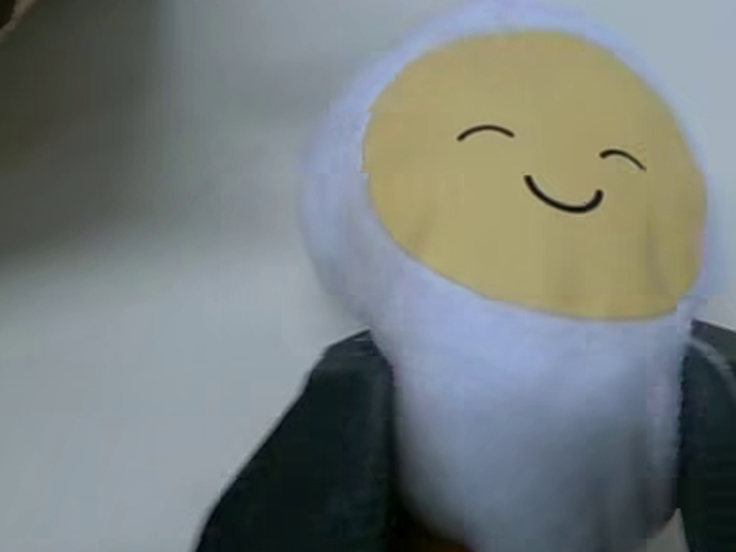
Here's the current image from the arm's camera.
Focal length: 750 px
the spot at (436, 337) / the white-yellow egg plush near (512, 282) distance: 10 mm
distance camera to the white-yellow egg plush near (512, 282): 78 mm
estimated depth of the spot at (499, 73): 95 mm
viewer distance to the spot at (337, 143): 111 mm
the spot at (630, 535) range from camera: 79 mm
